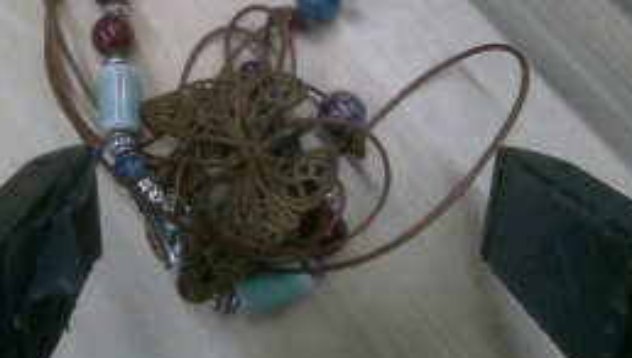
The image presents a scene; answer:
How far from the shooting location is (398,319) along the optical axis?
11.4 cm

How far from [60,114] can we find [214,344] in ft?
0.210

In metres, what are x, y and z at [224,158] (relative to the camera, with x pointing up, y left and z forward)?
(0.004, 0.019, 0.109)

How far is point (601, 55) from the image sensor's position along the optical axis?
119 mm

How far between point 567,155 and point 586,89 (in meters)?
0.015

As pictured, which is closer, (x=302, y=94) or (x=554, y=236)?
(x=554, y=236)

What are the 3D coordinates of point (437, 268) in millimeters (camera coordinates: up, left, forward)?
(-18, -24, 115)

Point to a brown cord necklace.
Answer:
(243, 148)

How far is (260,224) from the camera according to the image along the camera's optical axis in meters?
0.103

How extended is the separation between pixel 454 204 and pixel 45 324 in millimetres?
81

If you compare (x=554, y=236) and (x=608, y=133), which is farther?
(x=608, y=133)

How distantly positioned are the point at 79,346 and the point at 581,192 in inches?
3.99

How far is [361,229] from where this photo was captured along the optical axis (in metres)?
0.114

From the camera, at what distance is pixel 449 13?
120 mm

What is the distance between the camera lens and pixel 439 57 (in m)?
0.119

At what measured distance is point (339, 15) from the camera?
0.395 feet

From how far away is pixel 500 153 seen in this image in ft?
0.300
